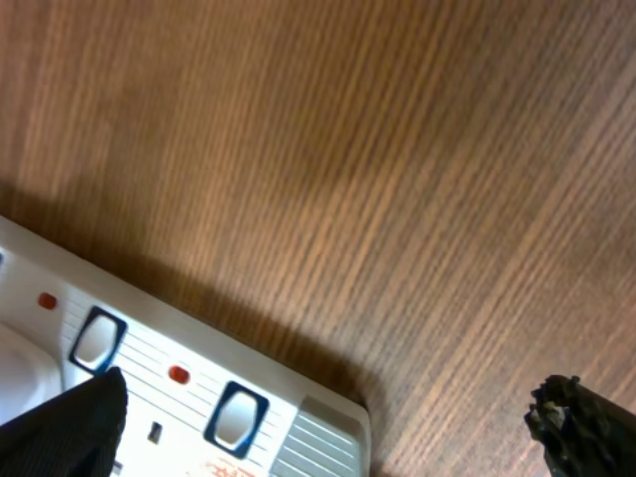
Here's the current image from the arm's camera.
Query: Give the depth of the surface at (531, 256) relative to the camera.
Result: 122 mm.
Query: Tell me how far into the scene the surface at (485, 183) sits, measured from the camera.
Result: 122 mm.
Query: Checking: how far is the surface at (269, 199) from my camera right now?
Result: 142 mm.
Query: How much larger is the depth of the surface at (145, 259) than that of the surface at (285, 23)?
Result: 32 mm.
